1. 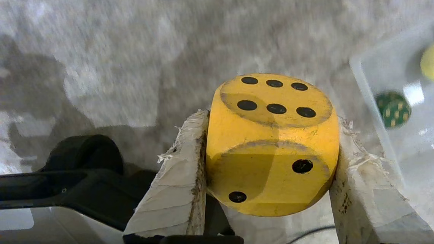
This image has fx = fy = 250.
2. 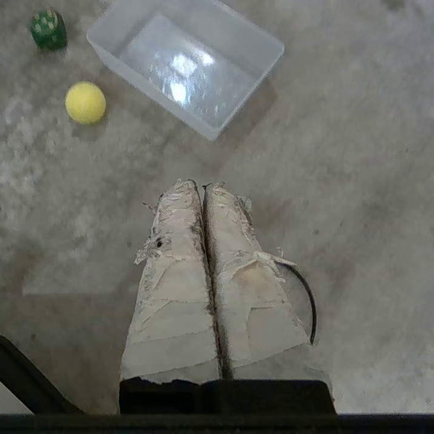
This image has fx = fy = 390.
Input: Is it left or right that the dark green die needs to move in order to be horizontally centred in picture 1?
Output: left
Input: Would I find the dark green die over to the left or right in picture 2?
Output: left
